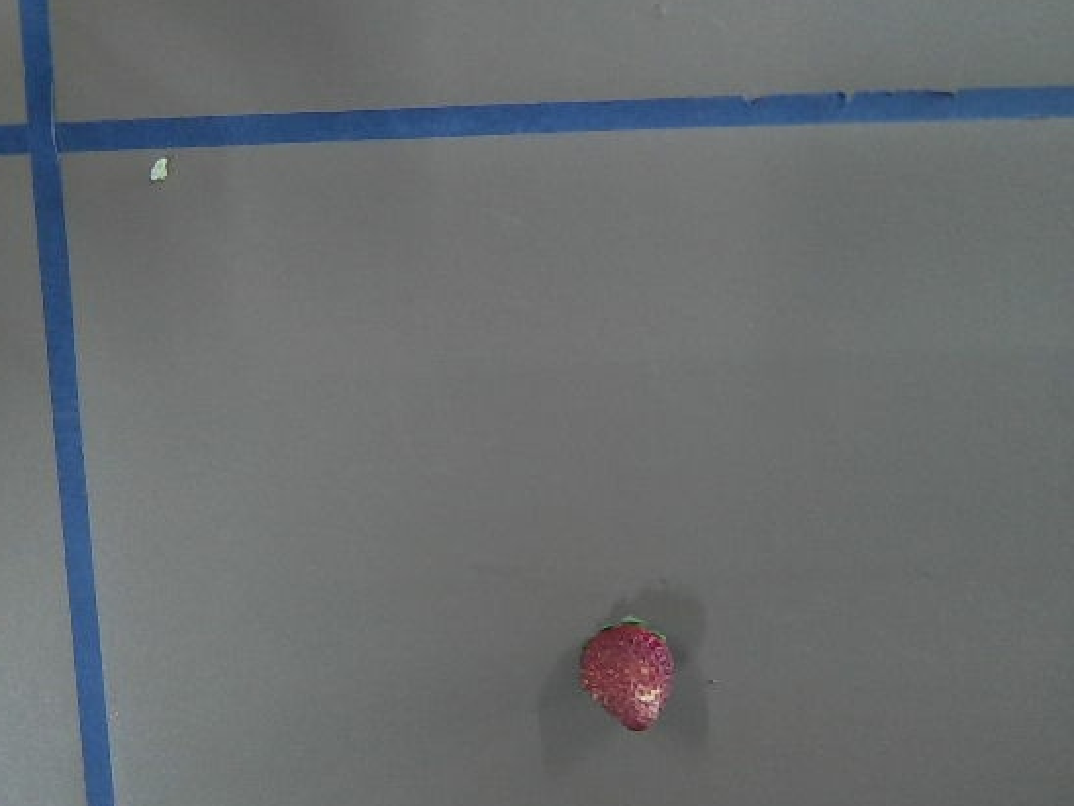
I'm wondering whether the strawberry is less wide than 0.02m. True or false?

false

